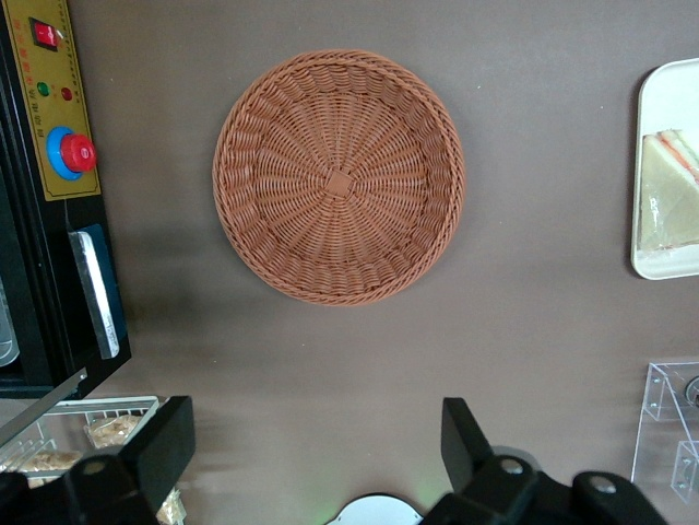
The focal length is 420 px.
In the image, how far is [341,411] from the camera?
2.117 ft

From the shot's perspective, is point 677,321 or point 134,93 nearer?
point 134,93

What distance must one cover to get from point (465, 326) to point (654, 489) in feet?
1.385

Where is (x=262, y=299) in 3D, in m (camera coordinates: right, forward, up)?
(-0.126, 0.594, -0.043)

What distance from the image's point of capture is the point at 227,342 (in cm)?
61.6

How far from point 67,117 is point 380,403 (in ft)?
1.794

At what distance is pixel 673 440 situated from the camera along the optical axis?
640 millimetres

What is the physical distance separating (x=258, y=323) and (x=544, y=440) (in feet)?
1.545

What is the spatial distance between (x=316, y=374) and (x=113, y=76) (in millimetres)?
472

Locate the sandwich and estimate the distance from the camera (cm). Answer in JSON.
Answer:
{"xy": [667, 190], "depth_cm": 52.6}

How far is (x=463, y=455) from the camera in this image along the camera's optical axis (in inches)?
4.63

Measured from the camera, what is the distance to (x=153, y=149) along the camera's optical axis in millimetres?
537

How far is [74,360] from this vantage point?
0.478m

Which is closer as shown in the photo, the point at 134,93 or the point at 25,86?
the point at 25,86

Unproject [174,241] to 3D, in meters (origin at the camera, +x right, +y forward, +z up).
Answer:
(-0.242, 0.572, 0.037)

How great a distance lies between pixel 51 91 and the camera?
1.495 feet

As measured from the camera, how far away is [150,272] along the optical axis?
587 millimetres

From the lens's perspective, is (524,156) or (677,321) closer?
(524,156)
